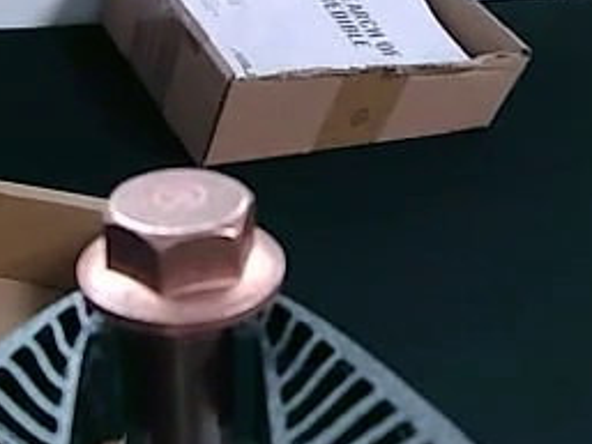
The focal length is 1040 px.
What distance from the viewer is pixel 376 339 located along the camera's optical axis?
0.39 meters

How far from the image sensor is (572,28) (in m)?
0.60

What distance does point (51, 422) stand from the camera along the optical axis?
106 mm

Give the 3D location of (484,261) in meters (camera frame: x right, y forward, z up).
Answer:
(0.078, 0.437, -0.016)

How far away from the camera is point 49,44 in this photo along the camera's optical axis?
0.47 metres

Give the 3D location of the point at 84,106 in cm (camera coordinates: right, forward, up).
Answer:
(-8.9, 43.7, 4.9)

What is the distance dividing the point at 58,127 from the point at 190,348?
1.061ft

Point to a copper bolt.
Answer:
[187,415]

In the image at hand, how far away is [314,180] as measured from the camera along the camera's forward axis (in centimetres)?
43.9

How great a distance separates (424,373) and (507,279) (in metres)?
0.07

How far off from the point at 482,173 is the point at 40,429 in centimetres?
39.3

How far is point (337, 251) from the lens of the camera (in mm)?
413

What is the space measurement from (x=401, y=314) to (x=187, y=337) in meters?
0.29

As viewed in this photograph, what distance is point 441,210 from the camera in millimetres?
451

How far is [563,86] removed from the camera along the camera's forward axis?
55.5 centimetres
